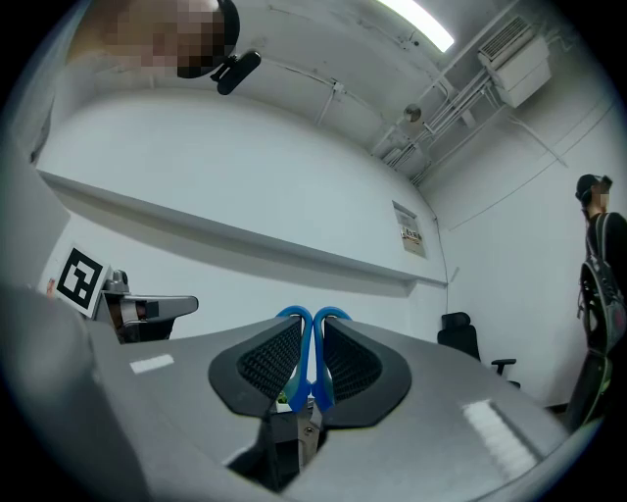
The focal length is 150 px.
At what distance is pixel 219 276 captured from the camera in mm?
653

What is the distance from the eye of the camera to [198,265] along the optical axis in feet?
2.048

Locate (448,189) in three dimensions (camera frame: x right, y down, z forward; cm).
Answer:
(174.1, -74.9, 146.4)

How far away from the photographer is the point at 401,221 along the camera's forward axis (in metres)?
1.301

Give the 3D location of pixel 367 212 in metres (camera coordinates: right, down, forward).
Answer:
(0.397, -0.260, 1.048)

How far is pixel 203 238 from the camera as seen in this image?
2.226ft

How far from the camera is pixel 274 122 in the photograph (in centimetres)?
108.4

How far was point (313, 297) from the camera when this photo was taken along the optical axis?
2.644 feet

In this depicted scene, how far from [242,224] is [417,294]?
1.338 meters

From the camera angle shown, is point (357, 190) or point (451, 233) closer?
point (357, 190)

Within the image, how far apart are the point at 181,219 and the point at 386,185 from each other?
1.693 meters

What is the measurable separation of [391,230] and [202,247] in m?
1.269

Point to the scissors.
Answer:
(311, 339)

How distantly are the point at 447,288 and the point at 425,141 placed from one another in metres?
1.767

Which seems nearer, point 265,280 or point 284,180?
point 265,280

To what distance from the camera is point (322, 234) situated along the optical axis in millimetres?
788

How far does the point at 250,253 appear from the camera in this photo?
0.759m

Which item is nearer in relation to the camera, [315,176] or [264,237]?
[264,237]
